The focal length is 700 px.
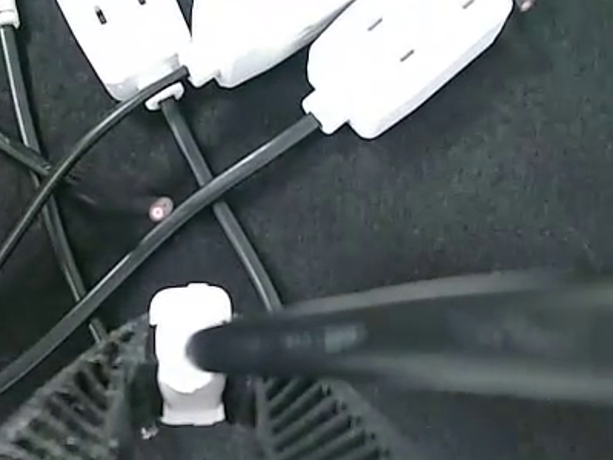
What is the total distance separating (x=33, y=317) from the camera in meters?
0.19

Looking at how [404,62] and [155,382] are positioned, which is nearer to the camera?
[155,382]

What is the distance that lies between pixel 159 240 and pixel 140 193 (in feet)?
0.05

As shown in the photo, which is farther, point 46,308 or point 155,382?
point 46,308

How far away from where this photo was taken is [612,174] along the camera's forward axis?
7.62 inches

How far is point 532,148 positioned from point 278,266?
0.07m

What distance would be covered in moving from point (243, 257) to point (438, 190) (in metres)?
0.06

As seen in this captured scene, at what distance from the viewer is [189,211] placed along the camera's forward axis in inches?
7.56

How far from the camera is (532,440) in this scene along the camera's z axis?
7.12 inches

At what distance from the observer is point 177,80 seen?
18.8cm

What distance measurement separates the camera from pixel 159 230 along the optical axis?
191 mm

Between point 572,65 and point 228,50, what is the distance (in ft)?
0.31

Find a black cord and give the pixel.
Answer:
[493, 333]

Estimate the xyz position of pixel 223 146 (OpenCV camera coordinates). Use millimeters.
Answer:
(-24, -24, 198)

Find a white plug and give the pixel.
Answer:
[183,325]

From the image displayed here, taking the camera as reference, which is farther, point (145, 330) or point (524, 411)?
point (524, 411)

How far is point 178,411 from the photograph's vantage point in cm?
12.2

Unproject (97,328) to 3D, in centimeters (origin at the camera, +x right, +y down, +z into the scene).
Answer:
(-5.8, 2.7, 18.7)

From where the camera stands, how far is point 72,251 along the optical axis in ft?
0.63
